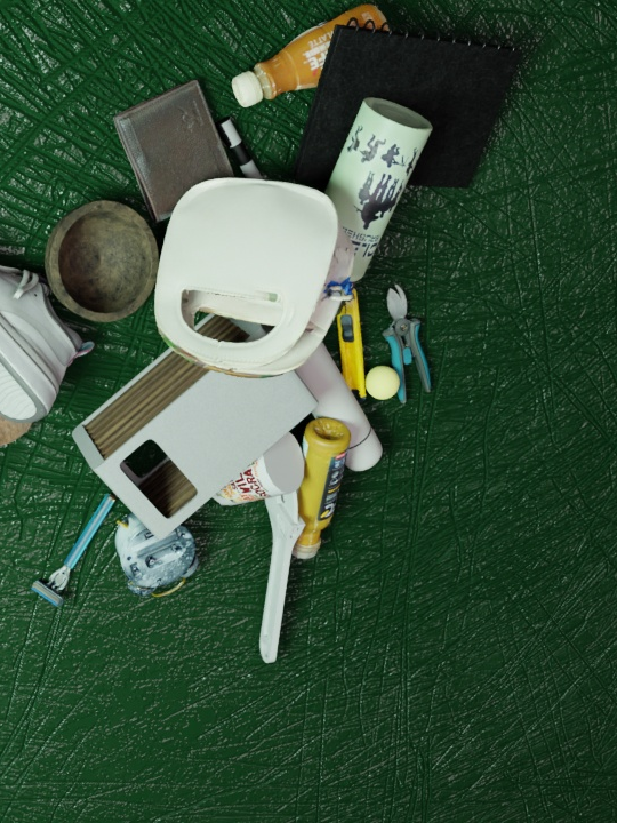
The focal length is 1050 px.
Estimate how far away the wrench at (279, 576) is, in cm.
128.6
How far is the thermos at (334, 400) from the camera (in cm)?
122.3
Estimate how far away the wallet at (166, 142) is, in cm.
108.5
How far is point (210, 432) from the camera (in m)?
1.09
